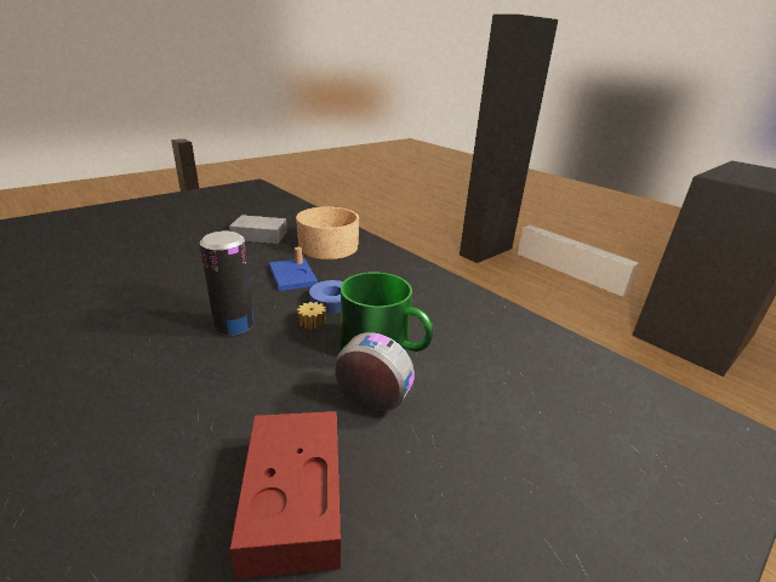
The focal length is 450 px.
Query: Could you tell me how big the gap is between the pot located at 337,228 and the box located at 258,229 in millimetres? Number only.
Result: 40
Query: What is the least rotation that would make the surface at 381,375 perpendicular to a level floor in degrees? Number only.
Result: 0
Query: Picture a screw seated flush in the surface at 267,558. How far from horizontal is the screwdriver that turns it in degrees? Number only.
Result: 0
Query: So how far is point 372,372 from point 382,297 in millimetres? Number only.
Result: 166
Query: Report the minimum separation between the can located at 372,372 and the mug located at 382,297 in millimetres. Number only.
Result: 34
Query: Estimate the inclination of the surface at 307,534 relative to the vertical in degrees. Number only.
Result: 90
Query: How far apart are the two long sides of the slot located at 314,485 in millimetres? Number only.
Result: 21
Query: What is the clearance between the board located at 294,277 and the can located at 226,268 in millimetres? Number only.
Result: 85
